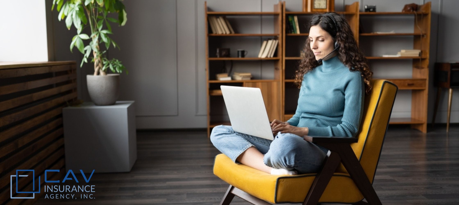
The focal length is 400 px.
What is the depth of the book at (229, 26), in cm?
487.5
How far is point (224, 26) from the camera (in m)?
4.832
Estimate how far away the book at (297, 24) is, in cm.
488.3
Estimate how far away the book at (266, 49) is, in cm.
491.4
